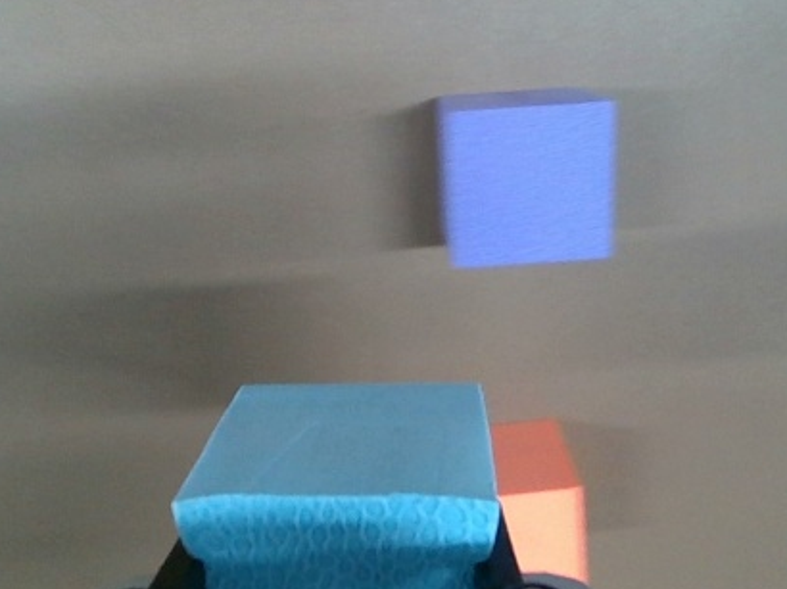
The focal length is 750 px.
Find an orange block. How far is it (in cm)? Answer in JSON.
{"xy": [540, 488], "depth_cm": 32.8}
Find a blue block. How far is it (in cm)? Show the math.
Position in the image: (528, 156)
Opposite edges: (442, 181), (615, 174)
Size in the image = sqrt((615 - 442)**2 + (181 - 174)**2) = 173 px
Real size ~ 6.3 cm
Distance = focal length * real size / size in the image = 750 * 6.3 / 173 = 27.3 cm
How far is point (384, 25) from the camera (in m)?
0.310
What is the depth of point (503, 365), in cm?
36.4
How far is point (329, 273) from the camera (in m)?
0.346
